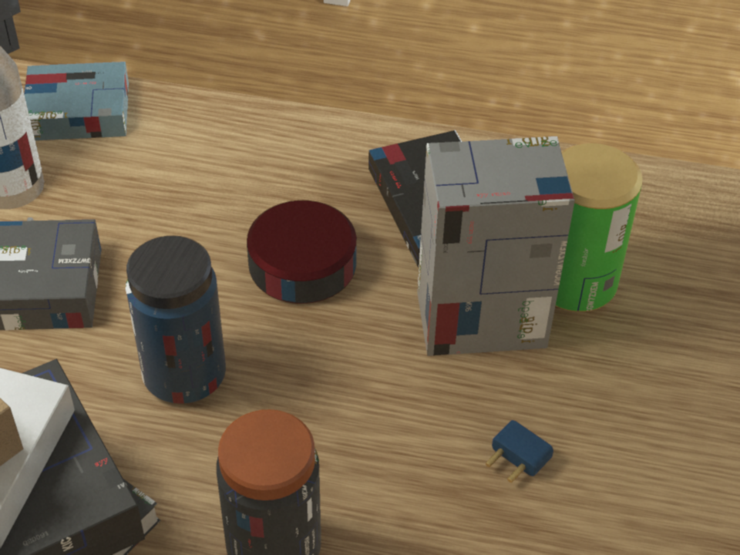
[INFO] the jar at column 269, row 486 camera range: 78.7 centimetres
[INFO] range offset pixel column 714, row 96 behind the can at column 597, row 224: 147.8 centimetres
[INFO] the box at column 77, row 100 camera range: 114.5 centimetres
[INFO] distance from camera to pixel column 645, row 190: 112.0 centimetres
